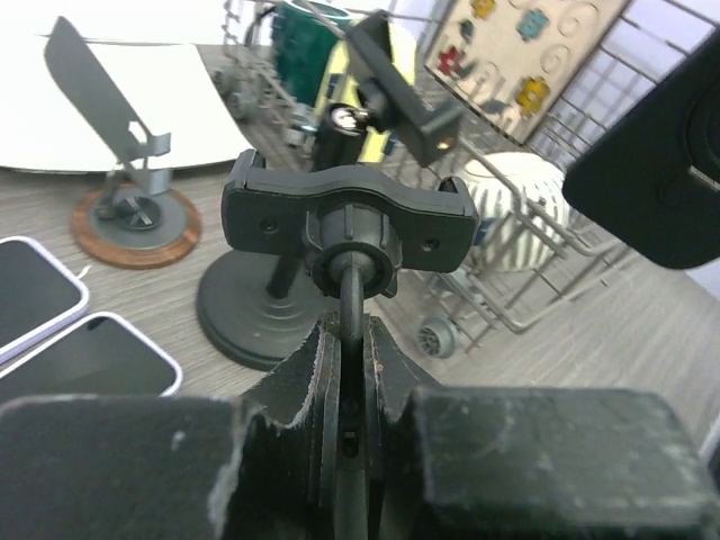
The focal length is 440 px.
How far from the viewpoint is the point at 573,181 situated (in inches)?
7.65

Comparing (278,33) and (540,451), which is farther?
(278,33)

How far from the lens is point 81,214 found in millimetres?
328

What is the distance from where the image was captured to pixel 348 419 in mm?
102

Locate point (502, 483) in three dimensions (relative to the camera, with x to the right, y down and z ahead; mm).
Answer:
(10, 15, 30)

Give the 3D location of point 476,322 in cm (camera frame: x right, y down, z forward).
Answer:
(9.8, 4.3, 37.6)

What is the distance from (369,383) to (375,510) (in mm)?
26

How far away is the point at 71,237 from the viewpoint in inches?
12.62

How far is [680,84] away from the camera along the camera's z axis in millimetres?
153

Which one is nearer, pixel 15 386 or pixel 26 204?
pixel 15 386

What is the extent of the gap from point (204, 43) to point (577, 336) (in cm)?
57.7

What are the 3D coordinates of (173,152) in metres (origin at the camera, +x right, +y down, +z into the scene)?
(-0.169, -0.108, 0.396)

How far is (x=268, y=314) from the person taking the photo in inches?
12.43

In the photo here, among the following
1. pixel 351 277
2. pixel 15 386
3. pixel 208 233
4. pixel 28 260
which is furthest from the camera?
pixel 208 233

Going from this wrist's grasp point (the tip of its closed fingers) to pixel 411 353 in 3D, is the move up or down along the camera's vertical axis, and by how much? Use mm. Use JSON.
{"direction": "down", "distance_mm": 47}

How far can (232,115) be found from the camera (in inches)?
18.95

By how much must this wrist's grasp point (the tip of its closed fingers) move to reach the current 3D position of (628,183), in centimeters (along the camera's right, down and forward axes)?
(11.6, -5.5, 3.5)

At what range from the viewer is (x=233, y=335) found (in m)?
0.30

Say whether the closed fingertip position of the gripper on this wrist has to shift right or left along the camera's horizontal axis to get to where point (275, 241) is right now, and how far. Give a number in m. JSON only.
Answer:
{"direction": "left", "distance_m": 0.023}

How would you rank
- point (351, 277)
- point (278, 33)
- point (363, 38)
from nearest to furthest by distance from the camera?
point (351, 277) → point (363, 38) → point (278, 33)

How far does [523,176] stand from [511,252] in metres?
0.06

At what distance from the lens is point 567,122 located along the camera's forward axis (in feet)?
2.28

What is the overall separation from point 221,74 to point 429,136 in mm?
382

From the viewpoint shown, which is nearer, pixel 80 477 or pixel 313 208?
pixel 80 477

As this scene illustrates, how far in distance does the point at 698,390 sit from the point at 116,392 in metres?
0.53

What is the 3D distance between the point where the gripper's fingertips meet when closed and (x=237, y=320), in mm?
179
